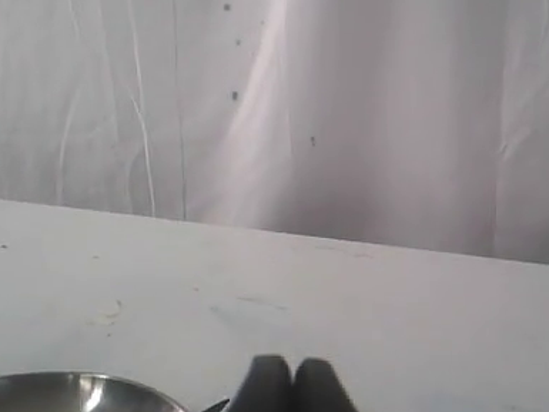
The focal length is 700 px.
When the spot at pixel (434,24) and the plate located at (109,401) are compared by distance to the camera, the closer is the plate located at (109,401).
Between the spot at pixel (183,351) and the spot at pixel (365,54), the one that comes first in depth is the spot at pixel (183,351).
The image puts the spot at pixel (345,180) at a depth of 81.3 centimetres.
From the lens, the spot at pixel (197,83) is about 84.8 centimetres away.
